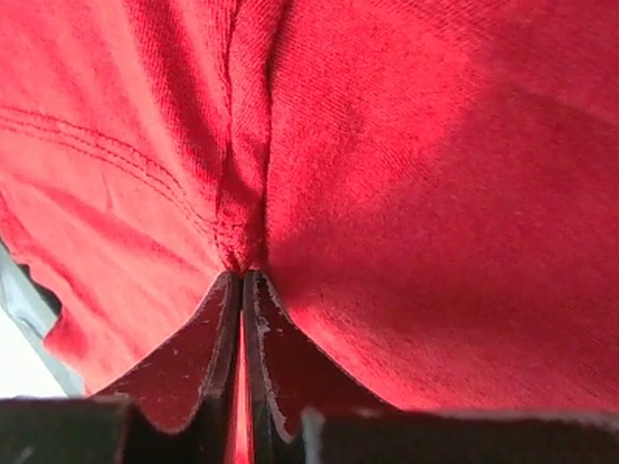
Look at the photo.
- Give the horizontal offset in the image from the fingertips to the red cloth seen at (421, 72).
- 1.1 in right
